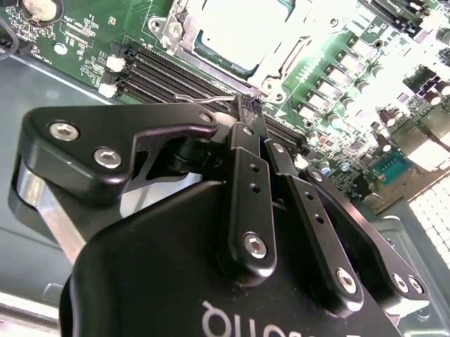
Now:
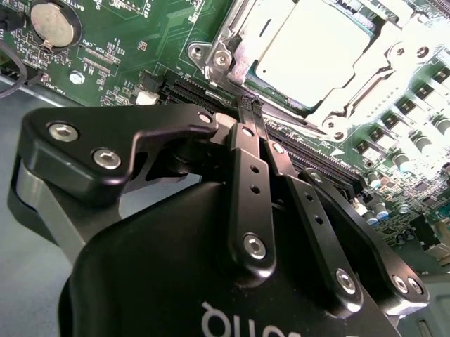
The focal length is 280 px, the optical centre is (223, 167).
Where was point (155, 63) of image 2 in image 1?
[123, 35]
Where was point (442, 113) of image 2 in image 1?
[360, 76]
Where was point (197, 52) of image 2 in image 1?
[156, 26]
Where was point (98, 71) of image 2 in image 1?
[77, 43]
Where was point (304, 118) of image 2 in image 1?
[246, 81]
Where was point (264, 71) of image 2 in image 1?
[208, 39]
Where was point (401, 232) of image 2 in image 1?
[347, 190]
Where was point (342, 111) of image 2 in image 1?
[278, 74]
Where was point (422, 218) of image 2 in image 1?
[362, 176]
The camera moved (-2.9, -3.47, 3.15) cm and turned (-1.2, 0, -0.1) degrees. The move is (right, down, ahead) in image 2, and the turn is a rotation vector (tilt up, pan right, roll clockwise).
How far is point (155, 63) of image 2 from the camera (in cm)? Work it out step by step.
In image 1: (123, 35)
Lens distortion: small
Without the rotation = (123, 35) rotated by (1.2, 0, 0.1) degrees = (122, 28)
Disparity in y = 28 − 63 = -35 px
Pixels from centre = 28 − 167 = -139 px
Depth = (focal length × move down − pixels from centre × move ahead) / disparity = (280 × (-3.47) − (-139) × 3.15) / (-35) = (-971.6 − (-437.85)) / (-35) = -533.75 / (-35) = 15.2 cm
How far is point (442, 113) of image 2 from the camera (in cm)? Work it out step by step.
In image 1: (360, 76)
Lens distortion: small
Without the rotation = (360, 76) rotated by (1.2, 0, 0.1) degrees = (361, 70)
Disparity in x = 361 − 442 = -81 px
Pixels from centre = 361 − 223 = 138 px
Depth = (focal length × move right − pixels from centre × move ahead) / disparity = (280 × (-2.9) − 138 × 3.15) / (-81) = (-812 − 434.7) / (-81) = -1246.7 / (-81) = 15.4 cm
